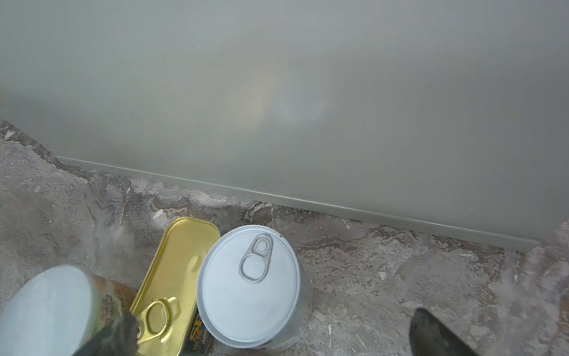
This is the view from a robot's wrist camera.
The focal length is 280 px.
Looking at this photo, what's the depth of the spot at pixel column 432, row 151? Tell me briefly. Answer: Its depth is about 0.158 metres.
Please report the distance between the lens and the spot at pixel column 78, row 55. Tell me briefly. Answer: Looks like 0.169 metres.
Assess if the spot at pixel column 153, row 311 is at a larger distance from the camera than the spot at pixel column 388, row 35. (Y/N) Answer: Y
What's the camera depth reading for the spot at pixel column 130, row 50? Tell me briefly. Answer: 0.153 metres, roughly.
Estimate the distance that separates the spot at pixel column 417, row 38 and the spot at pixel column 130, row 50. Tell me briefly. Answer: About 0.147 metres.
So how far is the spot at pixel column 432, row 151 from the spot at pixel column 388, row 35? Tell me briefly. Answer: approx 0.075 metres
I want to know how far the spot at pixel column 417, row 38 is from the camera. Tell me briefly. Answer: Close to 0.106 metres.
